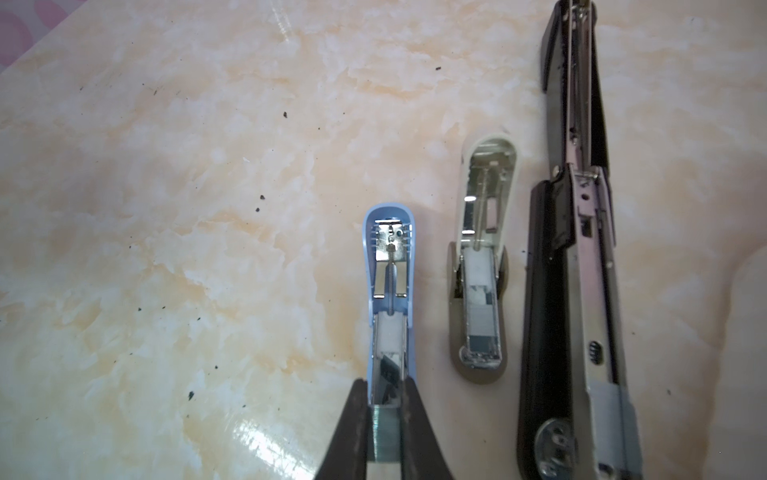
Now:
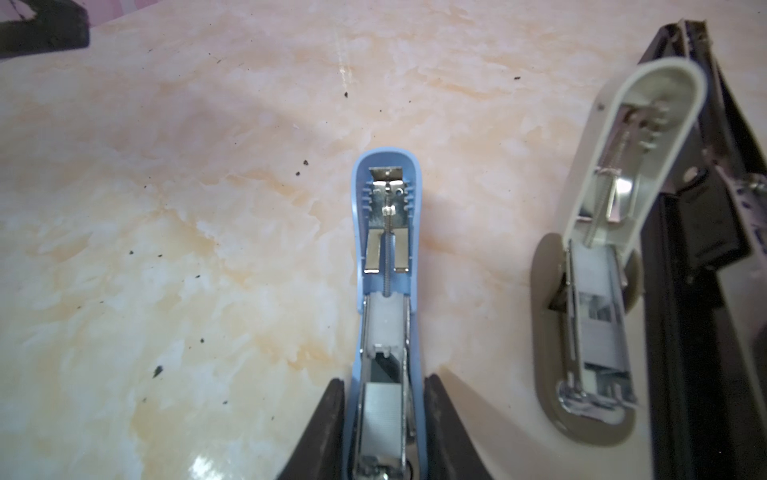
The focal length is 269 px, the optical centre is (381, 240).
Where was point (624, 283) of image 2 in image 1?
[497, 276]
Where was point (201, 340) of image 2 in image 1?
[215, 367]
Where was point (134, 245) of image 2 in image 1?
[139, 302]
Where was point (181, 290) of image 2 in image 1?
[189, 332]
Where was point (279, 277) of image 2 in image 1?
[262, 307]
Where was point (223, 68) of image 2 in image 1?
[162, 101]
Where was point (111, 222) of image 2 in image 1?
[113, 286]
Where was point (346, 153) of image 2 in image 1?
[295, 180]
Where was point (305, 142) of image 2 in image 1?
[257, 176]
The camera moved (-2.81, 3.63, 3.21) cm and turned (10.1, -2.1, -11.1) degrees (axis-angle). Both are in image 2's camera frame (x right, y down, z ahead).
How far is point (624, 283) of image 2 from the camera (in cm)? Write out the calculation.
Match in image 1: (497, 276)
Lens distortion: small
Without the rotation = (497, 276) rotated by (-10.1, 2.1, 11.1) degrees = (500, 351)
Disparity in x = 500 - 624 = -124 px
Pixels from centre = 500 - 381 = 119 px
Depth = (focal length * move right - pixels from centre * move ahead) / disparity = (269 * (-2.81) - 119 * 3.21) / (-124) = (-755.89 - 381.99) / (-124) = -1137.88 / (-124) = 9.2 cm
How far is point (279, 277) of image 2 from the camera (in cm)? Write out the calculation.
Match in image 1: (262, 307)
Lens distortion: small
Without the rotation = (262, 307) rotated by (-10.1, 2.1, 11.1) degrees = (252, 333)
Disparity in y = 333 - 277 = 56 px
Pixels from centre = 333 - 240 = 93 px
Depth = (focal length * move down - pixels from centre * move ahead) / disparity = (269 * 3.63 - 93 * 3.21) / 56 = (976.47 - 298.53) / 56 = 677.94 / 56 = 12.1 cm
